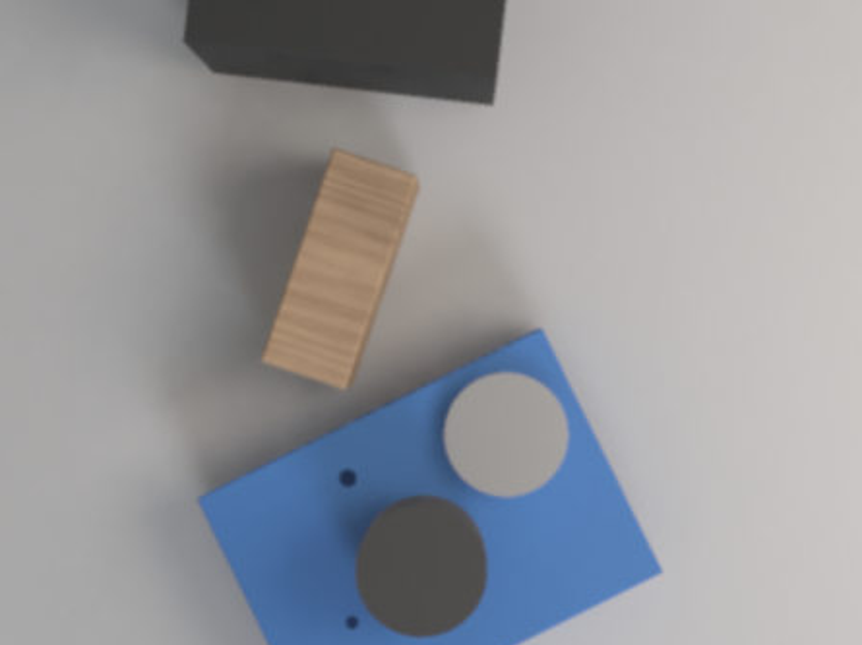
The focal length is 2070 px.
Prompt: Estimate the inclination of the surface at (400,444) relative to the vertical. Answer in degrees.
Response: 90

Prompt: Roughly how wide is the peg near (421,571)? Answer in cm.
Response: 4.2

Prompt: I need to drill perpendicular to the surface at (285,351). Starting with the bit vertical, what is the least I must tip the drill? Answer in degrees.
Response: 0

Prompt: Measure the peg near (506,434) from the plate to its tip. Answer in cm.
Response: 0.6

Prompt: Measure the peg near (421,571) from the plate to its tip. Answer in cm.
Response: 3.9

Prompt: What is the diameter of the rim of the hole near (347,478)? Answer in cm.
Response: 0.6

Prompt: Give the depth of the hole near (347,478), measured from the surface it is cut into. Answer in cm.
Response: 0.8

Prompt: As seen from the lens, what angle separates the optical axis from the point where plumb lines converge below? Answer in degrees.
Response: 1

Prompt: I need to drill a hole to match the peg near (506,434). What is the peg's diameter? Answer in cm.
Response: 4.2

